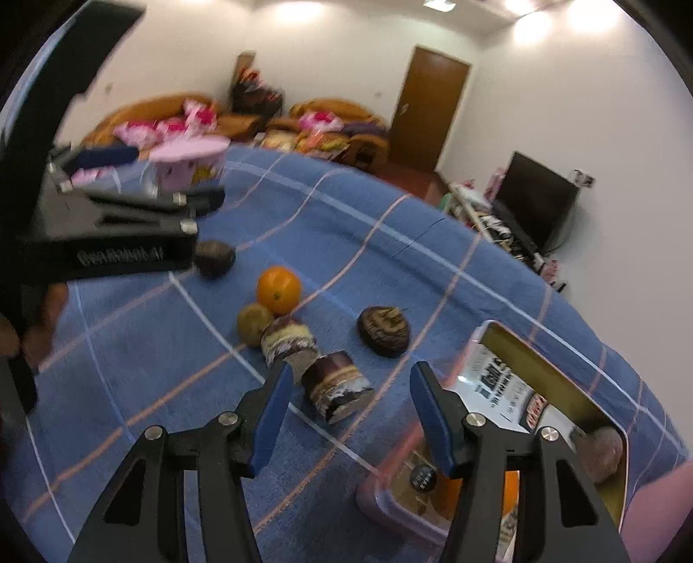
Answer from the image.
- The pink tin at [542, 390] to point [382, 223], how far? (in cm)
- 21.7cm
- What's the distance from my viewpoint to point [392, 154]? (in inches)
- 148.0in
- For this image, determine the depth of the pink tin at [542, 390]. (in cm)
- 17.3cm
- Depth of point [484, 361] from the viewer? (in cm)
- 19.3cm
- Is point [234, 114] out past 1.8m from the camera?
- Yes
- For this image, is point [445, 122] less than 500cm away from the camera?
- Yes
